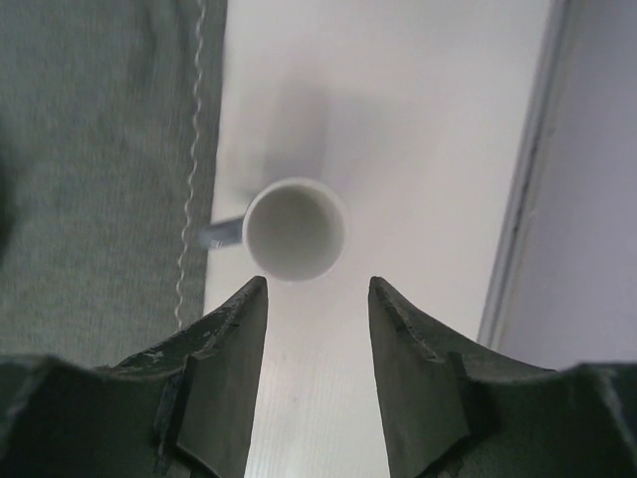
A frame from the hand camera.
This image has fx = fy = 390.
Query: The distance from the gripper fingertips to the grey cloth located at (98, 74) is what, in cm?
Result: Around 25.5 centimetres, I'd say.
